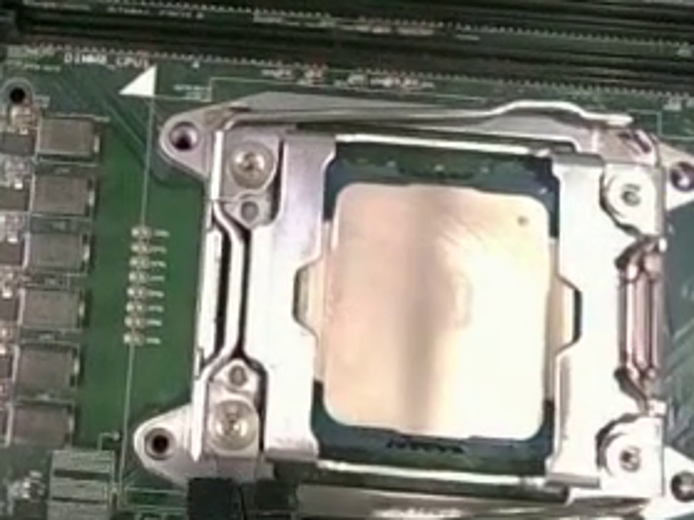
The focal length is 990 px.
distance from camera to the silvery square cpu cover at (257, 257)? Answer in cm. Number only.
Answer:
17.8
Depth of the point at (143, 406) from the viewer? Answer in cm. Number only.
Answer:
17.8
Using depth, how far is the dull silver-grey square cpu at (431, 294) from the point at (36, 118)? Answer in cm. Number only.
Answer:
7.9
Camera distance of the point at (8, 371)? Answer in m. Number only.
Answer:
0.173
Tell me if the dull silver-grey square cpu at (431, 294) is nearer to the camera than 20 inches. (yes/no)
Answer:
yes
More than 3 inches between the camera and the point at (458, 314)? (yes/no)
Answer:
yes
